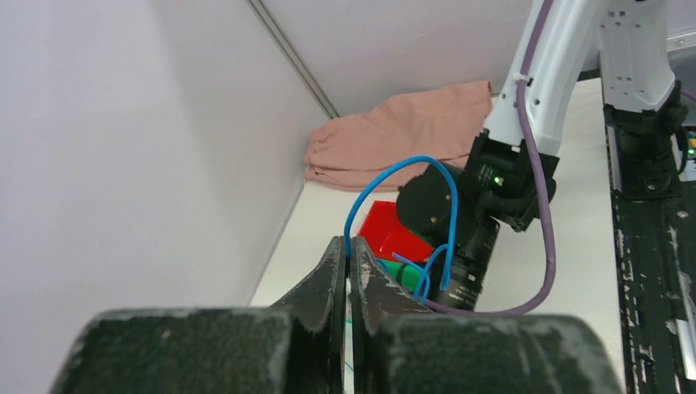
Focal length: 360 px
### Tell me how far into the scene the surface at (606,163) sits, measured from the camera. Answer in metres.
0.611 m

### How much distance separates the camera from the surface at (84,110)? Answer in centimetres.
59.8 cm

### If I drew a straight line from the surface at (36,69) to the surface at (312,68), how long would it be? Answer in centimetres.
64.1 cm

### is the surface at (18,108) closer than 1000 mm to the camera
yes

